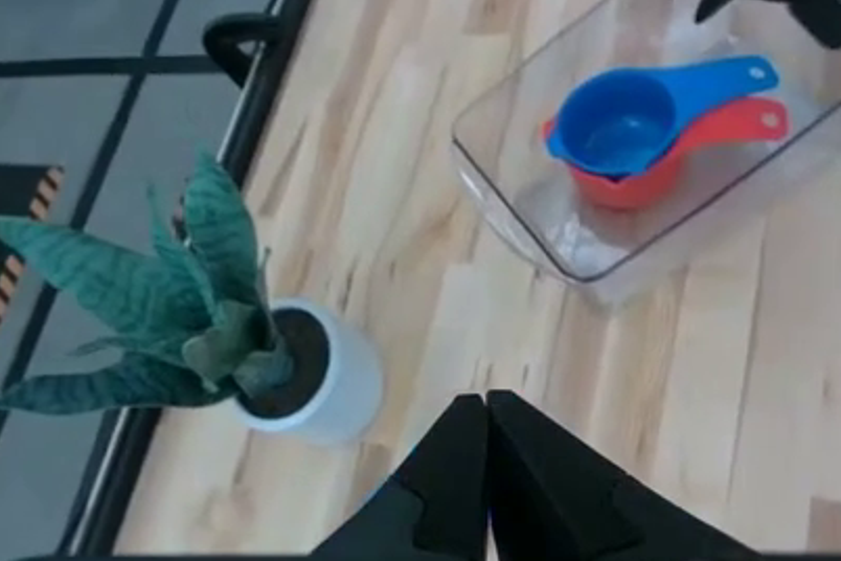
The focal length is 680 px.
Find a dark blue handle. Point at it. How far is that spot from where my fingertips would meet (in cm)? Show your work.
Where the fingertips would meet: at (481, 423), depth ~ 11.0 cm
Dark blue handle: at (708, 84), depth ~ 43.1 cm
Ahead = object depth - fingertip depth = 43.1 - 11.0 = 32.1 cm
Right of the fingertips ~ 17.5 cm
Down from the fingertips ~ -16.0 cm
Distance = sqrt(ahead**2 + right**2 + down**2) = sqrt(32.1**2 + 17.5**2 + (-16.0)**2) = 39.9 cm
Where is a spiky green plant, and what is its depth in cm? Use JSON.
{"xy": [176, 300], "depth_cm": 41.0}
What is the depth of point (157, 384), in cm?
38.8
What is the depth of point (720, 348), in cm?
43.2
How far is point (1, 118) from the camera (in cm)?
244.3
